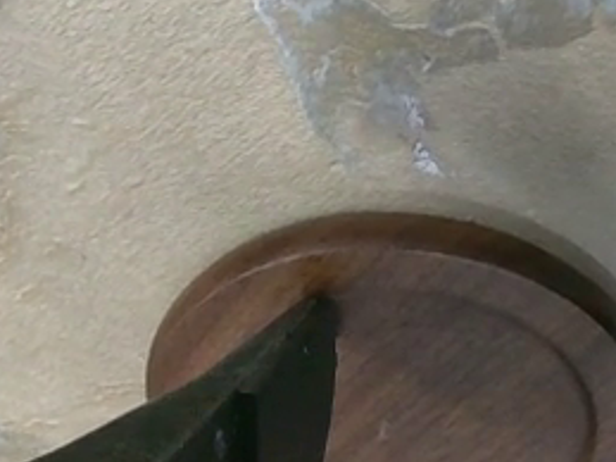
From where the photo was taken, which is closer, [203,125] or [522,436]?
[203,125]

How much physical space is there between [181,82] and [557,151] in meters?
0.06

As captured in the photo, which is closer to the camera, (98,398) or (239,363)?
(239,363)

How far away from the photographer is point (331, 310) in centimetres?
14.8

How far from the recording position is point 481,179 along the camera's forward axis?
139mm

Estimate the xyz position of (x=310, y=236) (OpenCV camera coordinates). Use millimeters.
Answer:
(1, 1, 148)

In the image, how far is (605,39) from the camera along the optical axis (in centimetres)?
12.1

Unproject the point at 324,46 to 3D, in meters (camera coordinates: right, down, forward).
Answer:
(0.002, -0.025, 0.130)

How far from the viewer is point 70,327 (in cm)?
17.5

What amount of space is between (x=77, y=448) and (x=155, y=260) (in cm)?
6.7

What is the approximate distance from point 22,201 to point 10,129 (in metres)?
0.01

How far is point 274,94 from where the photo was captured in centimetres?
13.6

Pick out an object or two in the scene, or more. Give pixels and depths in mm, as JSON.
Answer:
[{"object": "dark brown coaster", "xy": [417, 391], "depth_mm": 162}]

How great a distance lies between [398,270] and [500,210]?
0.72 inches

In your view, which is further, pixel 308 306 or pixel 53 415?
pixel 53 415

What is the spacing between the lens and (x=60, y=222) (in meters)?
0.16

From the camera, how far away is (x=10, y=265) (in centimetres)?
16.7

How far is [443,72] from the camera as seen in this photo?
0.422ft
